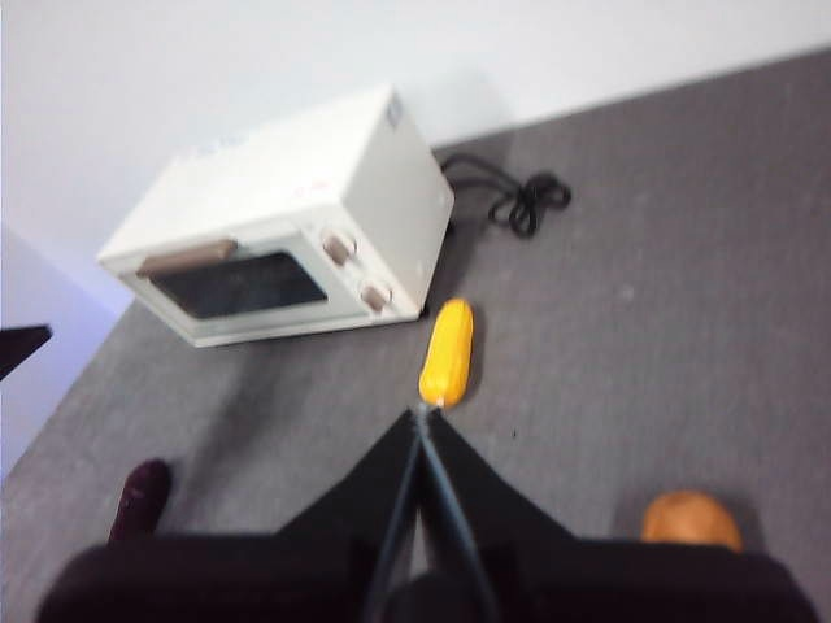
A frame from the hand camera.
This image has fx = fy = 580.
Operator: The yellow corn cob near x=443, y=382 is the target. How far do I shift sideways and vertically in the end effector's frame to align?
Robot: right: 18mm; down: 193mm
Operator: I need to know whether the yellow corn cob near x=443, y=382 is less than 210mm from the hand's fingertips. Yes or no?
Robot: no
